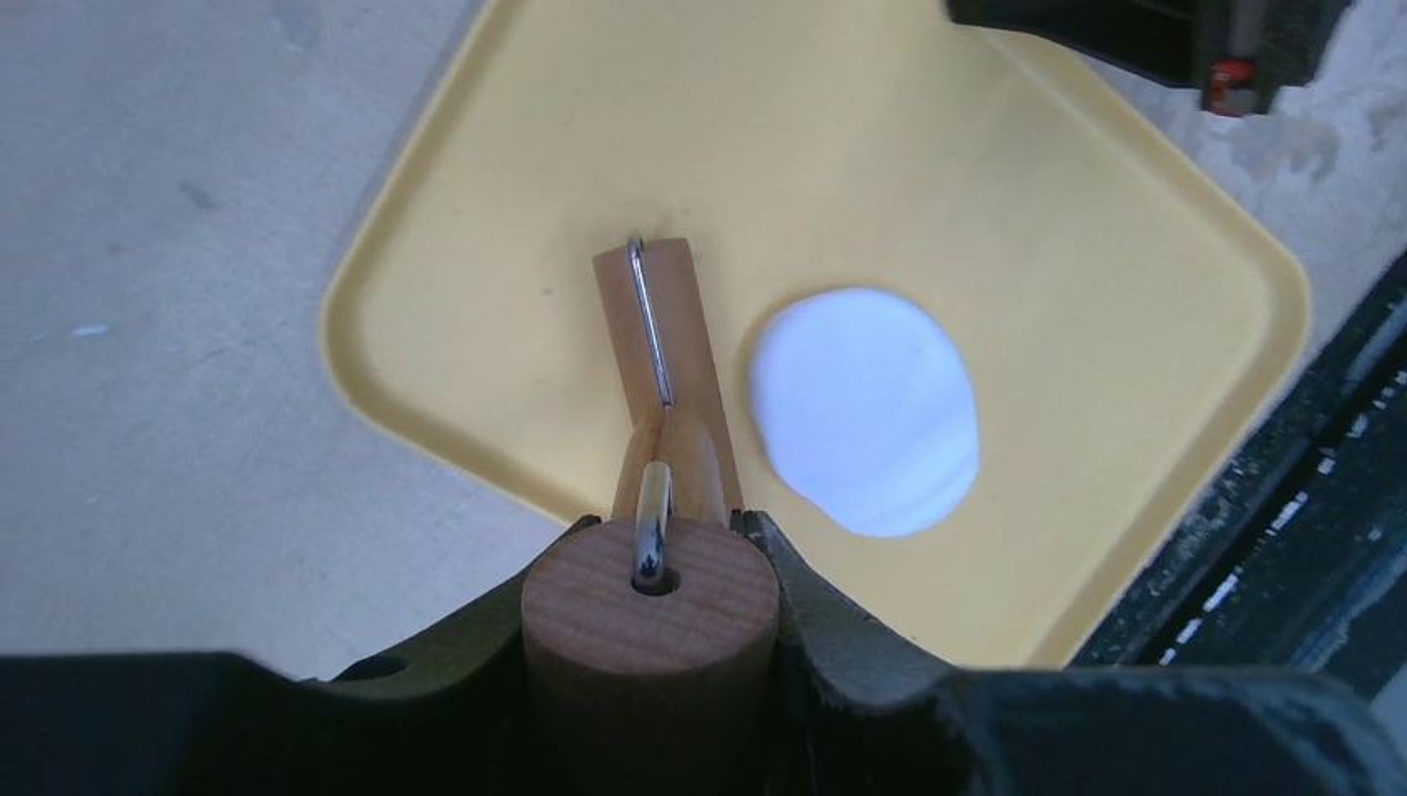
When the wrist drifts right in the image from above the wooden roller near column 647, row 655, is it going away from or toward the white dough? Answer: toward
After turning the image 90 degrees clockwise, is the wooden roller below or above the white dough? Answer: above
Of the statements the white dough is nearer or the wooden roller is nearer, regarding closeness to the lens, which one is an error? Answer: the white dough is nearer
If this scene were split into depth-ordered layers for compositing, would the layer for the white dough sit below the layer for the wooden roller? Answer: yes
